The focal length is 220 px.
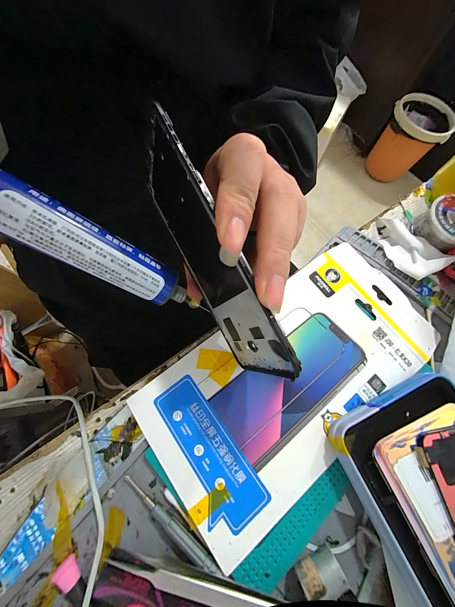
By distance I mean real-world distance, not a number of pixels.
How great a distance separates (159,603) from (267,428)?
0.107 m

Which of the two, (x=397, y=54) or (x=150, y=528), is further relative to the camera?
(x=397, y=54)

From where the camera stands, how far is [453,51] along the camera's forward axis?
917 millimetres

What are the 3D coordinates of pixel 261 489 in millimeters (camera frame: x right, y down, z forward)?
(22, 121, 145)

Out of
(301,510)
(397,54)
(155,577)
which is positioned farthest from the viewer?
(397,54)

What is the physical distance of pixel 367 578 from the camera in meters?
0.140

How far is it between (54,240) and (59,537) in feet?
0.577

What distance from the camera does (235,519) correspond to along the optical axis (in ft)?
0.460

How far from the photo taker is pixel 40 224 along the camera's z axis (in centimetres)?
9.8

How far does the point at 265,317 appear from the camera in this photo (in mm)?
109

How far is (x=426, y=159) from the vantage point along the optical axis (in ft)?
3.446

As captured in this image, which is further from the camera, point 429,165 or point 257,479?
point 429,165

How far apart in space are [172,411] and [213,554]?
8.3 cm

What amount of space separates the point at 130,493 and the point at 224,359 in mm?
106

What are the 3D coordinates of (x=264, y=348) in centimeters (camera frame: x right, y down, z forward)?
(2.1, 2.6, 12.6)

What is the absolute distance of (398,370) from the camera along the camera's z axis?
17.5 cm

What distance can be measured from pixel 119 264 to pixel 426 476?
0.221 meters

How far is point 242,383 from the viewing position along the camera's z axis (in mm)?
166

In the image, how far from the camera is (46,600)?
0.423ft

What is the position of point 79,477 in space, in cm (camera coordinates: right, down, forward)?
(-10.0, 11.7, 15.1)

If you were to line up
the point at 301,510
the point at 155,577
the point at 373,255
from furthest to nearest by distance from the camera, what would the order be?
1. the point at 373,255
2. the point at 301,510
3. the point at 155,577

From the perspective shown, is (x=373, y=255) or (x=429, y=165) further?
(x=429, y=165)

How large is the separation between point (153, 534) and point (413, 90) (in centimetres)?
172.3
